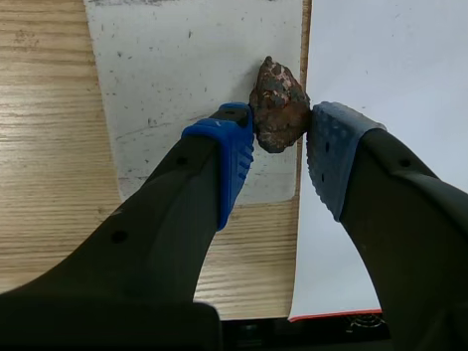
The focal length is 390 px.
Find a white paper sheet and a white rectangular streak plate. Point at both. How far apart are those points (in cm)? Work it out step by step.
White paper sheet: pixel (442, 28), depth ~ 12.5 cm
White rectangular streak plate: pixel (191, 66), depth ~ 11.4 cm
Gap in the image plane ~ 8.0 cm
Depth gap = 12.5 - 11.4 = 1.1 cm
Total distance = sqrt(gap in the image plane**2 + depth gap**2) = sqrt(8.0**2 + 1.1**2) = 8.1 cm
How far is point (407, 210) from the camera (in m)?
0.090
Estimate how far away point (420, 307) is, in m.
0.088
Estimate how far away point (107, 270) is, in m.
0.068
